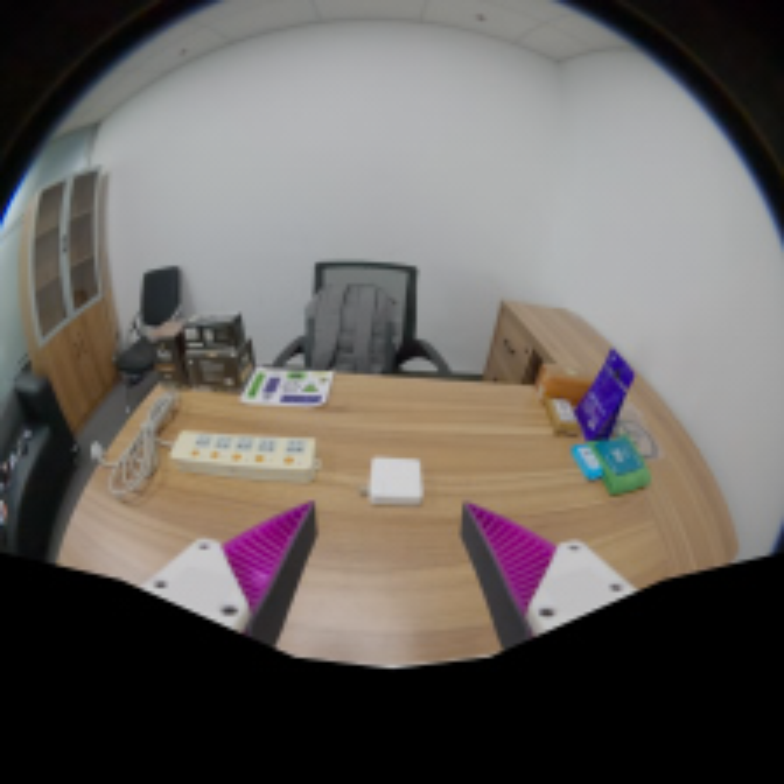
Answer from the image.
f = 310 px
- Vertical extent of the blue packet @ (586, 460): 0.02 metres
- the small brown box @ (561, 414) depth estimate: 0.60 metres
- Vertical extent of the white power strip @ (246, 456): 0.04 metres
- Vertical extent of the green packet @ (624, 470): 0.03 metres
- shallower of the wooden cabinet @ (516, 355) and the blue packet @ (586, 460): The blue packet
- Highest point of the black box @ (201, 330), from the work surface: 0.16 metres
